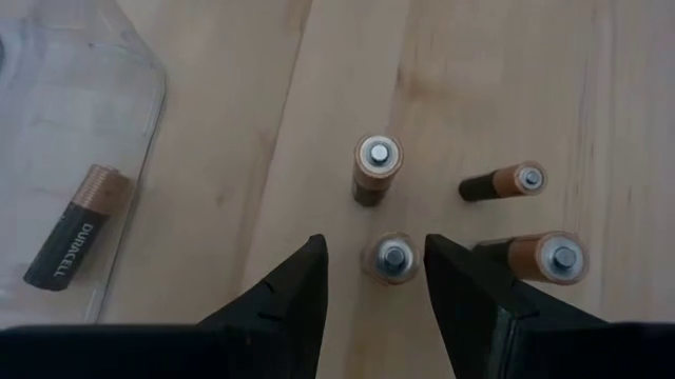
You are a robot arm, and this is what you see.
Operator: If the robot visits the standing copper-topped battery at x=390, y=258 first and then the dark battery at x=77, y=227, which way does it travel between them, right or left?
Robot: Left
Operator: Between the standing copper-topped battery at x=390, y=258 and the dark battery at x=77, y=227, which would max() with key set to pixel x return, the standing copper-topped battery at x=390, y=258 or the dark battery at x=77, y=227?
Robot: The standing copper-topped battery
